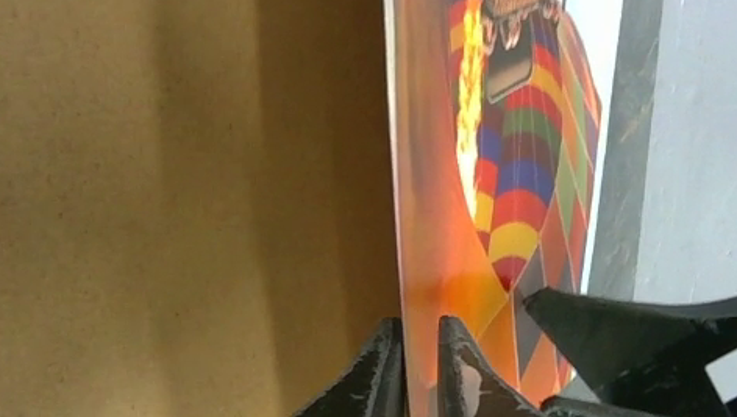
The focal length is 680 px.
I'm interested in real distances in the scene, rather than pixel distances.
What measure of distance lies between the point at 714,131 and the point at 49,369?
471 mm

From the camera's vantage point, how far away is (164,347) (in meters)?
0.15

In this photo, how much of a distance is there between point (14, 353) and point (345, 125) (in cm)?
9.6

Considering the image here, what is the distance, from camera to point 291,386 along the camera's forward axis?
0.603 feet

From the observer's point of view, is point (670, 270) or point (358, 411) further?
point (670, 270)

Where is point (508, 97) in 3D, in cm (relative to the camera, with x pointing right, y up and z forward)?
(5.3, 4.2, 25.5)

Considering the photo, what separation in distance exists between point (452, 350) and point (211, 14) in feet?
0.27

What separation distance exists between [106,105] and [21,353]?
1.82 inches

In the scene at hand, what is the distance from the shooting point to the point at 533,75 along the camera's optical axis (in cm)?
26.7

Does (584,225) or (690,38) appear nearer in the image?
(584,225)

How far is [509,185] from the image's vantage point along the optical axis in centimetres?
26.9

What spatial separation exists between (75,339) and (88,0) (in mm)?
61

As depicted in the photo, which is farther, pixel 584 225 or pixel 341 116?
pixel 584 225

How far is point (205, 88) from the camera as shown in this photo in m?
0.14

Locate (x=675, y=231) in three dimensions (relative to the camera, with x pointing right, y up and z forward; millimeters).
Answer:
(241, -18, 509)

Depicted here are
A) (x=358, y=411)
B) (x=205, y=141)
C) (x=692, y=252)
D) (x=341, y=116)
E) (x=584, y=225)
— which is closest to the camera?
(x=358, y=411)

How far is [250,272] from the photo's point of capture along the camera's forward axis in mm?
163

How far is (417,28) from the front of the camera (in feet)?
0.65

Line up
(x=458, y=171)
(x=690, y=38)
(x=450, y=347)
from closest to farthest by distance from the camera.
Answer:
(x=450, y=347) < (x=458, y=171) < (x=690, y=38)

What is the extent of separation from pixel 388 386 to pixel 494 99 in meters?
0.17

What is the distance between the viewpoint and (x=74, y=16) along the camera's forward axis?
119 mm

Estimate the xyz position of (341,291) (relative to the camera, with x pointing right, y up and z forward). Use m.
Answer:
(-0.007, -0.024, 0.194)

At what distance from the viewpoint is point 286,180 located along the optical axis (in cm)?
16.8
